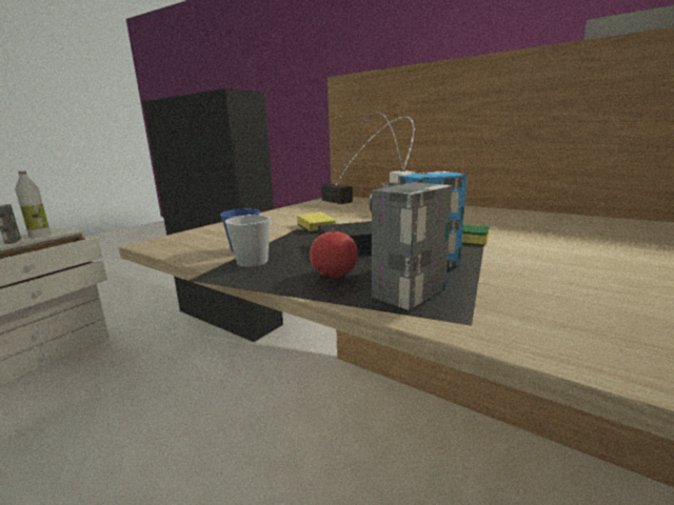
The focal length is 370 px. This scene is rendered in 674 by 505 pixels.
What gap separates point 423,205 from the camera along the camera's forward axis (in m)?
0.49

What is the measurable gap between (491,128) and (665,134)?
0.41m

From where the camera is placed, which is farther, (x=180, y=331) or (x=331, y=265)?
(x=180, y=331)

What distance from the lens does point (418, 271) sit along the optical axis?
1.690 feet

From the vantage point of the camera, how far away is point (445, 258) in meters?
0.56

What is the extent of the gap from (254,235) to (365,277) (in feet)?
0.73

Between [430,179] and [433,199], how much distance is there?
0.403ft

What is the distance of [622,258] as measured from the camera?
0.70 meters

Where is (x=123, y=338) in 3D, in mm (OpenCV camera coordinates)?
(-1187, 478, 2049)

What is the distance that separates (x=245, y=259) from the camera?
707mm

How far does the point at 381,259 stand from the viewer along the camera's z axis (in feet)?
1.74

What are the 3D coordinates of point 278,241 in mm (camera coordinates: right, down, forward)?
(-140, -27, 883)

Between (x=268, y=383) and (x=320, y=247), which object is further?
(x=268, y=383)

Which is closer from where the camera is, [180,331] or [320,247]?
[320,247]

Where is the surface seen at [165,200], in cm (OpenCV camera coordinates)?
(-97.3, -29.6, 209.3)

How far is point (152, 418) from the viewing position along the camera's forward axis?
4.755ft

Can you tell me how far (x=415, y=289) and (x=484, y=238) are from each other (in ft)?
1.19

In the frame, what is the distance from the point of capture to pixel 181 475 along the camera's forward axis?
1.20 m

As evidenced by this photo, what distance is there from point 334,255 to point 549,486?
1093 mm

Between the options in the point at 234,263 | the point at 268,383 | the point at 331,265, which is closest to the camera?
the point at 331,265

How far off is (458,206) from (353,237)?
0.703 ft

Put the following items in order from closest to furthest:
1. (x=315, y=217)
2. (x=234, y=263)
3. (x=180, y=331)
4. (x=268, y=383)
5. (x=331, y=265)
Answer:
1. (x=331, y=265)
2. (x=234, y=263)
3. (x=315, y=217)
4. (x=268, y=383)
5. (x=180, y=331)

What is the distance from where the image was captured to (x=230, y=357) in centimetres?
184.0
